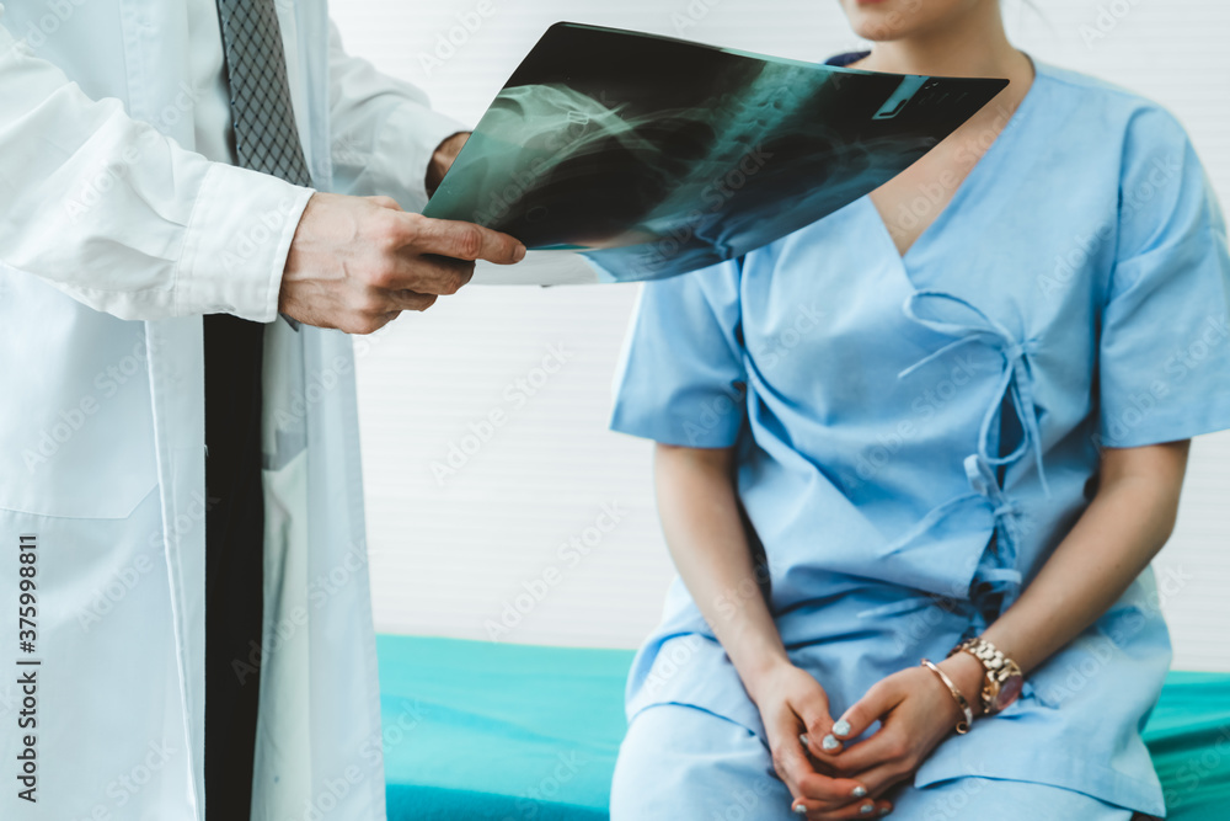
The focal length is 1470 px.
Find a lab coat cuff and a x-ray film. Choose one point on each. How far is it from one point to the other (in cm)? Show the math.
Lab coat cuff: pixel (238, 244), depth ≈ 101.6 cm
X-ray film: pixel (679, 152), depth ≈ 101.7 cm
Gap across the image ≈ 31.3 cm
Depth gap = 101.7 - 101.6 = 0.1 cm
Straight-line distance = √(gap across the image² + depth gap²) = √(31.3² + 0.1²) = 31.3 cm
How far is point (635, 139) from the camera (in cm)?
99.6
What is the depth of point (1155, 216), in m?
1.279
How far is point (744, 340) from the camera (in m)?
1.367
